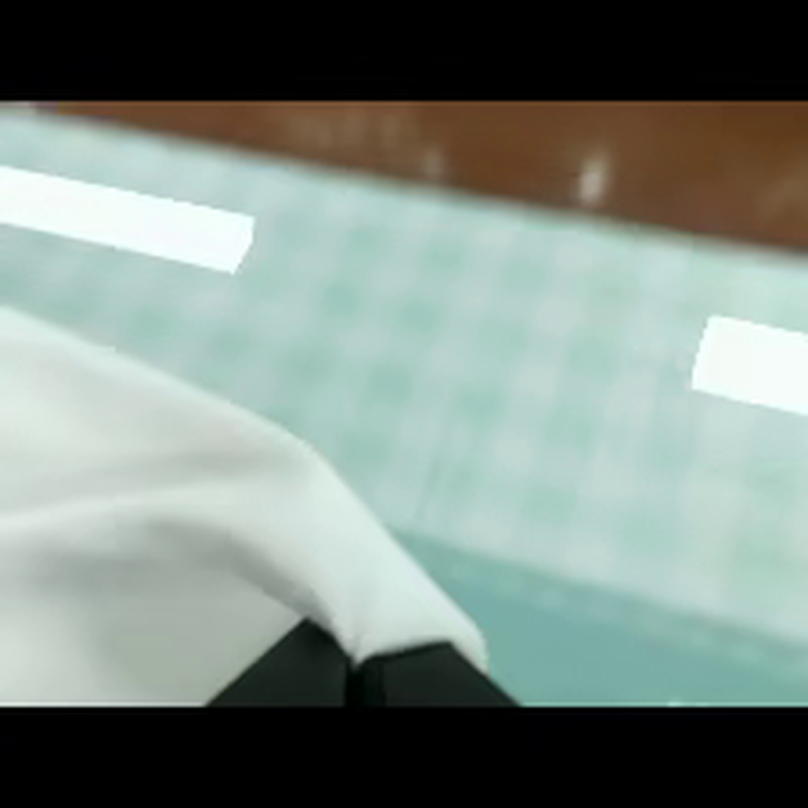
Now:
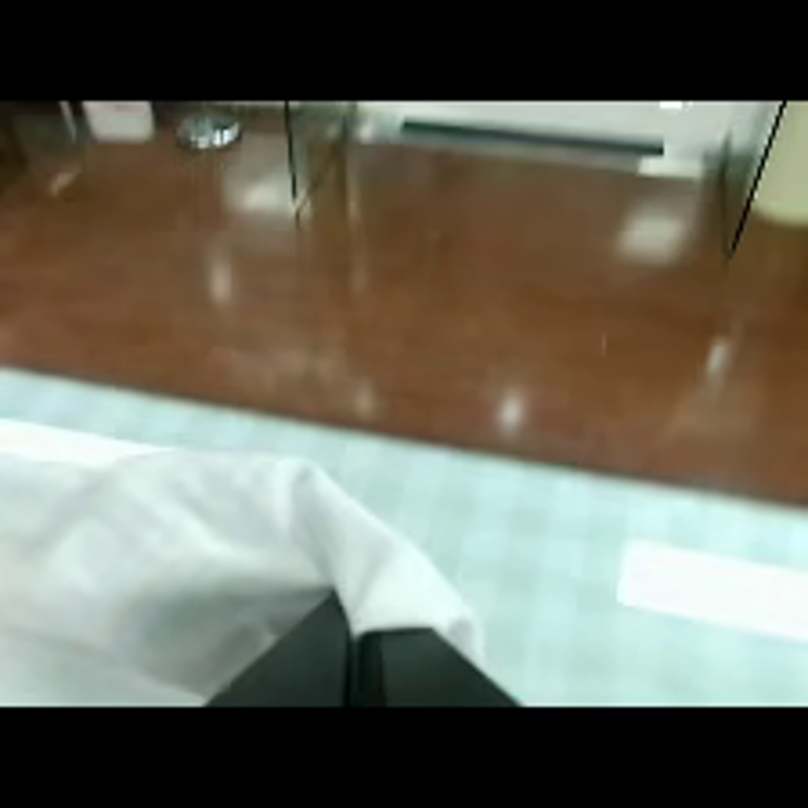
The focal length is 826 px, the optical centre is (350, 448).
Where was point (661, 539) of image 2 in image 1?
[757, 315]
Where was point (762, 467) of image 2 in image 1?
out of view
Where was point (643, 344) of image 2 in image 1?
out of view
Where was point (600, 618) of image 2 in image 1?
[673, 406]
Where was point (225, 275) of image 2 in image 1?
out of view
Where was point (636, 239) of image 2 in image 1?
out of view
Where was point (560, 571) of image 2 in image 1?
[632, 351]
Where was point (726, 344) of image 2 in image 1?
out of view
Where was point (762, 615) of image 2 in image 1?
out of view
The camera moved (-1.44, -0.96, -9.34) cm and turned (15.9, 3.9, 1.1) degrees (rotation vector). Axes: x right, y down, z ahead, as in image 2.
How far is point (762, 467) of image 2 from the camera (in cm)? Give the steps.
In image 1: out of view, so can't triangulate
Depth by eye ≈ 88.8 cm
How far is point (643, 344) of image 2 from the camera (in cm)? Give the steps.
In image 1: out of view, so can't triangulate
Depth by eye ≈ 102.8 cm
